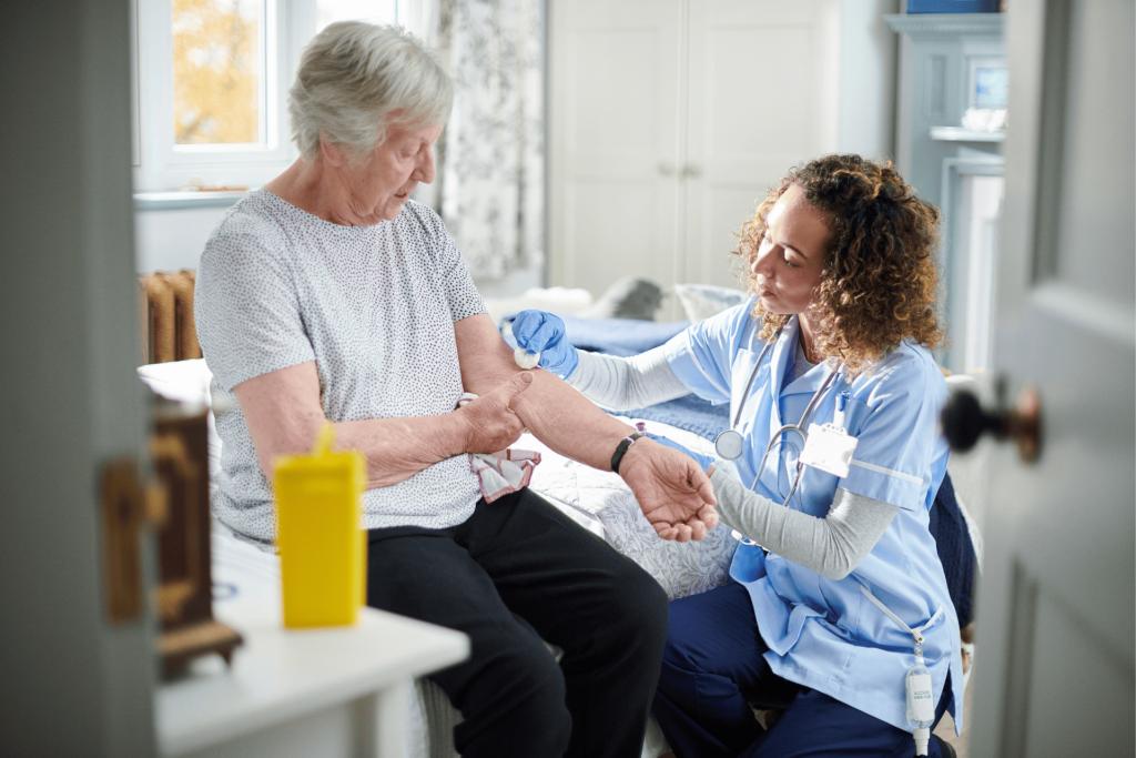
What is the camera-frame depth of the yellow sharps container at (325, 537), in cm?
86.6
